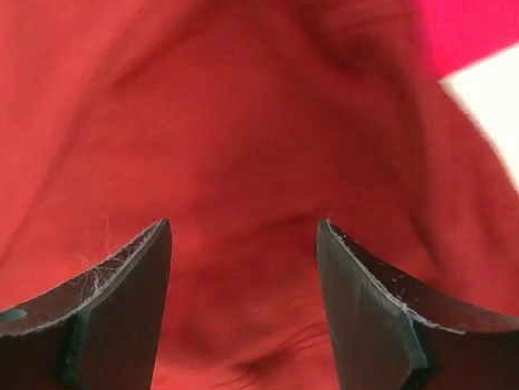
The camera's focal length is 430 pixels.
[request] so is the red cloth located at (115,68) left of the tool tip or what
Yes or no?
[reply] Yes.
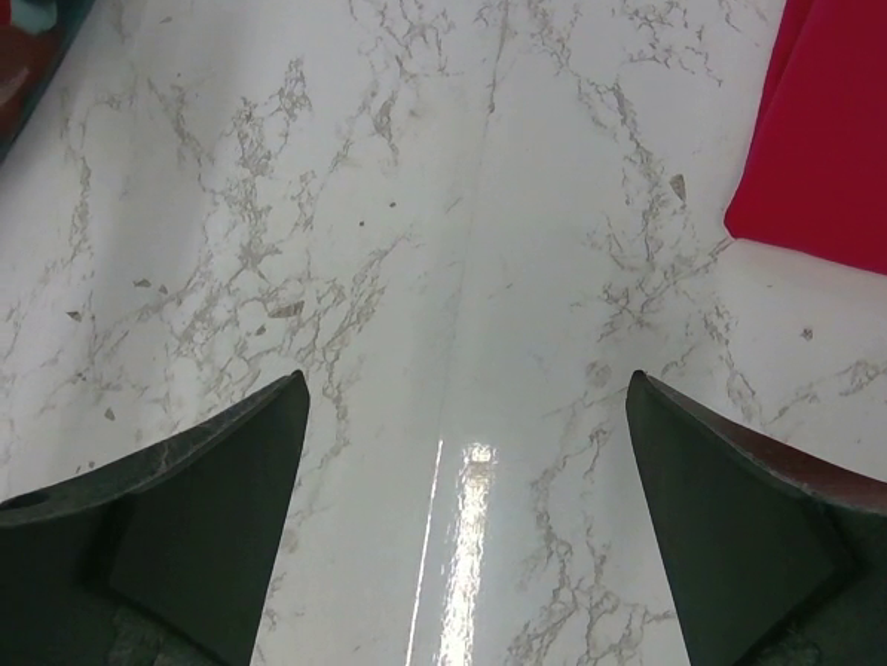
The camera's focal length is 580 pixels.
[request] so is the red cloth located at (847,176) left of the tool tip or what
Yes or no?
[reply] No.
